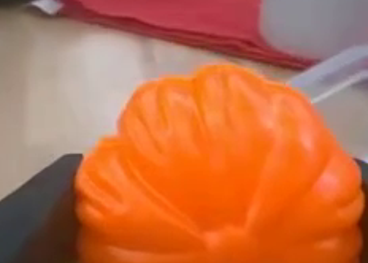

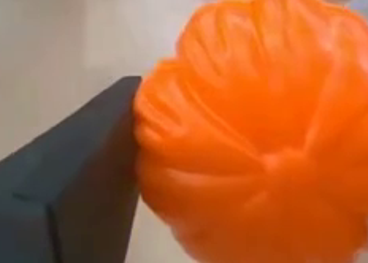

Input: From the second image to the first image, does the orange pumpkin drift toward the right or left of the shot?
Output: left
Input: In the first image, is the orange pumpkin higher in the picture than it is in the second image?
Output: no
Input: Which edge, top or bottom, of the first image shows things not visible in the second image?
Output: top
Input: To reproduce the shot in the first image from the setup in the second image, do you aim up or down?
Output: up
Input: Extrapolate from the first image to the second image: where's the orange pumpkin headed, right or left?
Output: right
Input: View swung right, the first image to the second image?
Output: no
